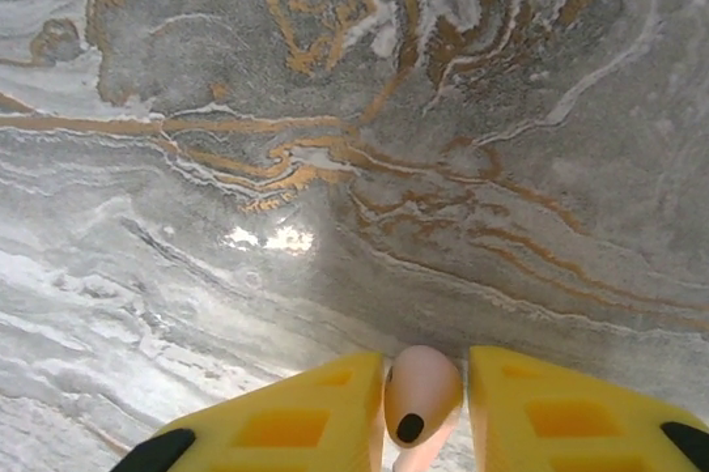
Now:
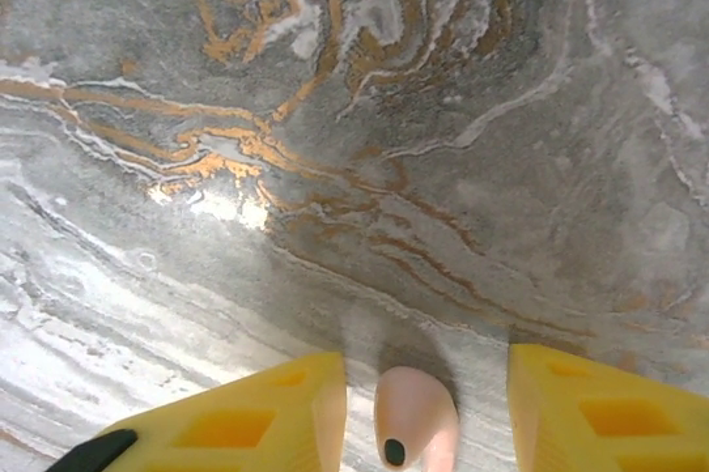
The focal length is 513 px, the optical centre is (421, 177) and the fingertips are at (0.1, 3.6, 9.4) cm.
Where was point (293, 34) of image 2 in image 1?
[372, 34]
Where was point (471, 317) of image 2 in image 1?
[582, 302]
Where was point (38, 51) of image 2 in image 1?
[137, 89]
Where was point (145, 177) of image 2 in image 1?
[244, 196]
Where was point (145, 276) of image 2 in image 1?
[252, 295]
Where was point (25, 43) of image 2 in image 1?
[126, 83]
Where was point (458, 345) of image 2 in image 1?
[572, 334]
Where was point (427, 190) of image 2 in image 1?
[522, 174]
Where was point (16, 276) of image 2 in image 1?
[135, 307]
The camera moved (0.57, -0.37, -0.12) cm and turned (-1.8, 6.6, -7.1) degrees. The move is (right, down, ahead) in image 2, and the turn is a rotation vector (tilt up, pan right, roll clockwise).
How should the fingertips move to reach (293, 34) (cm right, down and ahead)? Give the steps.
In image 1: (372, 34)
Lens distortion: small
With the camera's turn undone = (372, 34) rotated by (1.8, -6.6, 7.1) degrees = (331, 5)
Parallax in x = 331 − 293 = 38 px
Pixels from centre = 331 − 421 = -90 px
Depth = (focal length × move right − pixels from centre × move ahead) ÷ parallax = (513 × 0.57 − (-90) × (-0.12)) ÷ 38 = (292.41 − 10.8) ÷ 38 = 281.61 ÷ 38 = 7.4 cm
Right of the camera = (x − centre x) × depth ÷ focal length = (293 − 421) × 7.4 ÷ 513 = -1.8 cm
Down from the camera = (y − centre y) × depth ÷ focal length = (34 − 177) × 7.4 ÷ 513 = -2.1 cm
Offset = (right, down, depth) − fingertips = (-1.8, -2.1, 7.4) − (0.1, 3.6, 9.4) = (-1.9, -5.7, -2.0) cm
Would closing now pinch that exact spot? no
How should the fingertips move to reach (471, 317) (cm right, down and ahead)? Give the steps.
In image 1: (582, 302)
Lens distortion: small
With the camera's turn undone = (582, 302) rotated by (1.8, -6.6, 7.1) degrees = (503, 297)
Parallax in x = 503 − 471 = 32 px
Pixels from centre = 503 − 421 = 82 px
Depth = (focal length × move right − pixels from centre × move ahead) ÷ parallax = (513 × 0.57 − 82 × (-0.12)) ÷ 32 = (292.41 − (-9.84)) ÷ 32 = 302.25 ÷ 32 = 9.4 cm
Right of the camera = (x − centre x) × depth ÷ focal length = (471 − 421) × 9.4 ÷ 513 = 0.9 cm
Down from the camera = (y − centre y) × depth ÷ focal length = (317 − 177) × 9.4 ÷ 513 = 2.6 cm
Offset = (right, down, depth) − fingertips = (0.9, 2.6, 9.4) − (0.1, 3.6, 9.4) = (0.8, -1.0, 0.0) cm
Would closing now pinch that exact spot? maybe
